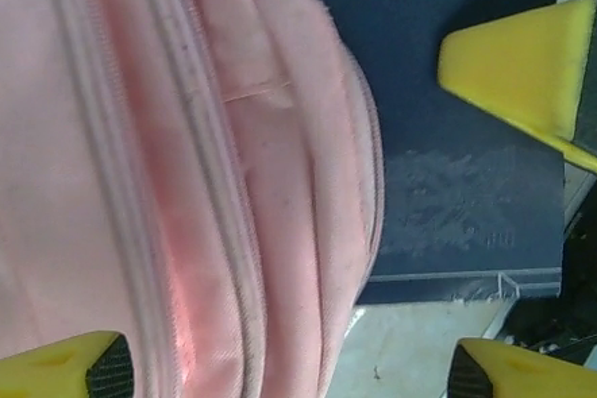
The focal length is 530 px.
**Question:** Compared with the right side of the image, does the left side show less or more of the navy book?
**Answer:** less

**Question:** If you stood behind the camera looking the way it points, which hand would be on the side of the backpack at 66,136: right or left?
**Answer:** left

